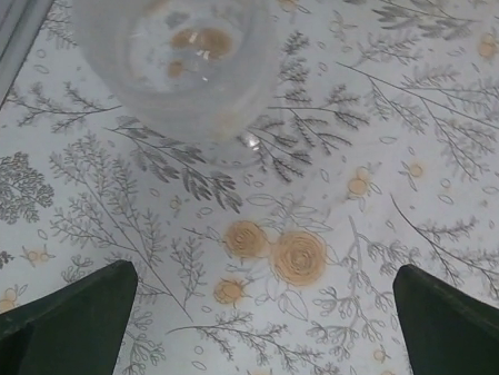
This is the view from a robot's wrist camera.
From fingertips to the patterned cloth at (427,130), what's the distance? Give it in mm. 207 mm
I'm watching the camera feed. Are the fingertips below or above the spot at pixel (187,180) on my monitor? below
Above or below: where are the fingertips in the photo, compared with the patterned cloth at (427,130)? below
